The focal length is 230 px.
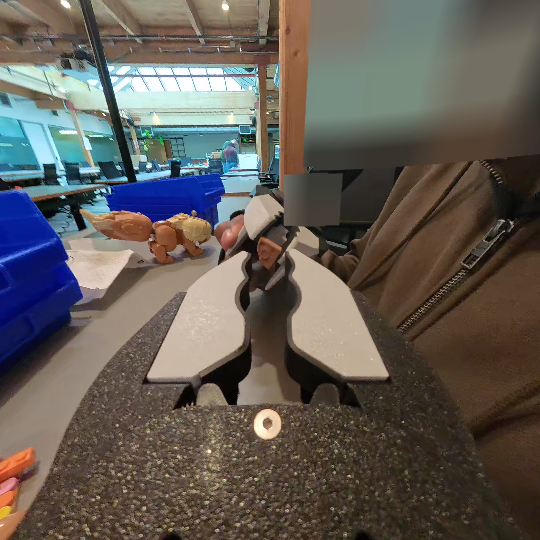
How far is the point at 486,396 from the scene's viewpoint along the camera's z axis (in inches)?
4.17

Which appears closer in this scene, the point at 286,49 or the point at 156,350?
the point at 156,350

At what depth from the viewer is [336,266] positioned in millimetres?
325

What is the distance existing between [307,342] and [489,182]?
7.76 inches

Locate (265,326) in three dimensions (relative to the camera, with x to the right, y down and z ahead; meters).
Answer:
(-0.005, 0.067, 0.268)

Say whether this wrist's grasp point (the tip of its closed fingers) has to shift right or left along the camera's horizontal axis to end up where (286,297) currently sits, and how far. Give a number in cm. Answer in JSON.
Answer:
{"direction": "right", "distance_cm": 2.4}

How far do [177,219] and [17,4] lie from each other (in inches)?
262.12

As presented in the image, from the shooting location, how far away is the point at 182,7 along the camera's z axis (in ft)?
13.268

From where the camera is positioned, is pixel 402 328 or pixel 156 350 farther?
pixel 402 328

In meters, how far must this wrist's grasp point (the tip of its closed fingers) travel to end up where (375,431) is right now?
0.108

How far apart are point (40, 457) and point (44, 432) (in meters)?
0.019

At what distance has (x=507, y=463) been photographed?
3.52 inches

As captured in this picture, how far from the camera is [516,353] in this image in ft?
0.349

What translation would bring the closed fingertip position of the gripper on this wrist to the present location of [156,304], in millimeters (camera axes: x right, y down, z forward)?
(-157, 57, 170)

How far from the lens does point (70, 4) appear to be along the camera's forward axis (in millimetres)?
3707

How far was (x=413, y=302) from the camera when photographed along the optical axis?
17.4 centimetres

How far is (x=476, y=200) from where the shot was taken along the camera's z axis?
16.9cm

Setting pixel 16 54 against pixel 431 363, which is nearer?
pixel 431 363

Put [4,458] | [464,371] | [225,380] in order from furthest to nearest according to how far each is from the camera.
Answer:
[4,458] → [464,371] → [225,380]

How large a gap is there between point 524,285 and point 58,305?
0.388m

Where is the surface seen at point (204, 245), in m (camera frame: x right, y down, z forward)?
(-0.152, -0.058, 0.528)

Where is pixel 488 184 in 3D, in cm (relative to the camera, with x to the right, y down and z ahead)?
(16.1, -6.3, 16.7)

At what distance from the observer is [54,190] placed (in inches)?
87.31

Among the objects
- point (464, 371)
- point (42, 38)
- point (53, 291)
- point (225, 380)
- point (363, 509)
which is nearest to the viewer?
point (363, 509)

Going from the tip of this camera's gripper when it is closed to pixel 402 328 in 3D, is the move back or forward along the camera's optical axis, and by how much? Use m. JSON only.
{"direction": "forward", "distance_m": 0.027}

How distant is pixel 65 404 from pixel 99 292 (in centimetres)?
14.9

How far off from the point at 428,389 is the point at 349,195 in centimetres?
78.1
